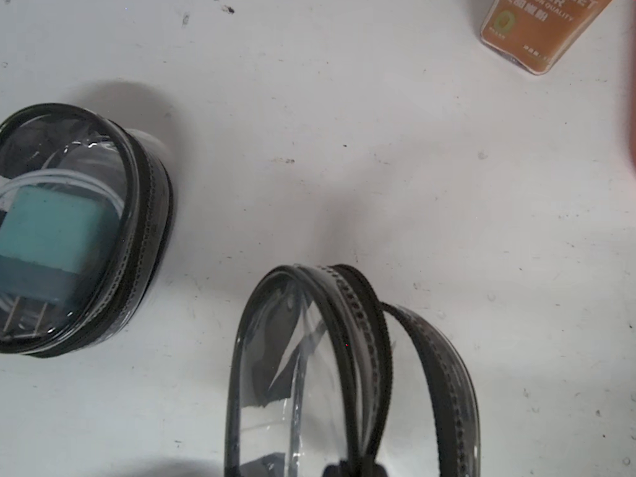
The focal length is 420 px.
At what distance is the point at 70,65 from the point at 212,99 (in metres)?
0.08

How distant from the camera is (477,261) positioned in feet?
0.68

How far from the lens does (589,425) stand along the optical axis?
19.4cm

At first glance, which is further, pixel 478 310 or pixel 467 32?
pixel 467 32

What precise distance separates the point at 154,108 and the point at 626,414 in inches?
11.15

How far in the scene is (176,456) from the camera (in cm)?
20.7

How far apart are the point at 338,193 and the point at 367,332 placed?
122 millimetres

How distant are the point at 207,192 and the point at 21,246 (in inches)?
3.22

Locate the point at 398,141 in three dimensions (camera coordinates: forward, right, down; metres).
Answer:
(0.220, 0.044, -0.048)

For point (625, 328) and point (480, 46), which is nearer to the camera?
point (625, 328)

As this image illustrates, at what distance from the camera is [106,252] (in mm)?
188

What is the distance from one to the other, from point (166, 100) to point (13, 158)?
74 millimetres

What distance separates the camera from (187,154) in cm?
22.7

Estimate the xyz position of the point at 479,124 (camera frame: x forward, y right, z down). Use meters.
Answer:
(0.218, 0.087, -0.057)

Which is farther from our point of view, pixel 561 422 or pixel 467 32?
pixel 467 32

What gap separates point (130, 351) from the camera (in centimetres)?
21.5

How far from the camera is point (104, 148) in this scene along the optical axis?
7.53 inches

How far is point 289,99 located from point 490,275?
5.38 inches

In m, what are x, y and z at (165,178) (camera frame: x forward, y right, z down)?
(0.217, -0.075, -0.028)

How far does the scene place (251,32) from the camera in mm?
235

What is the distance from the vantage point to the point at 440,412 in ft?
0.35
